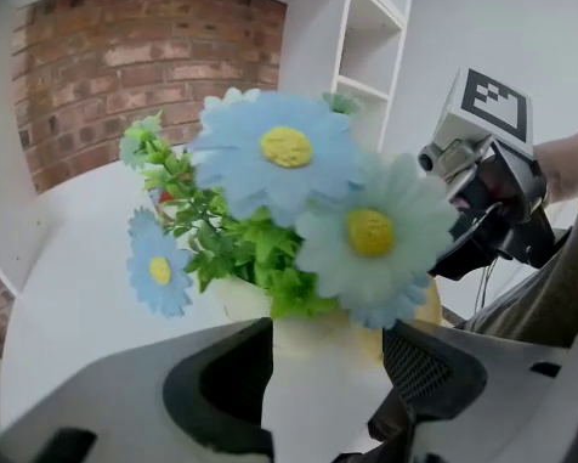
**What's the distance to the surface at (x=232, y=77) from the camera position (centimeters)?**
~47 cm

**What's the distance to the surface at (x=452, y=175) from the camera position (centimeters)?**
~10 cm

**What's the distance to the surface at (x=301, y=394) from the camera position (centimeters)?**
~12 cm

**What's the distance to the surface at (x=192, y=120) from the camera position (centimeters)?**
~49 cm

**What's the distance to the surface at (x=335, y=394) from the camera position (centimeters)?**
~12 cm

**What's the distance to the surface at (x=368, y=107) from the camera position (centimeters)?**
~53 cm

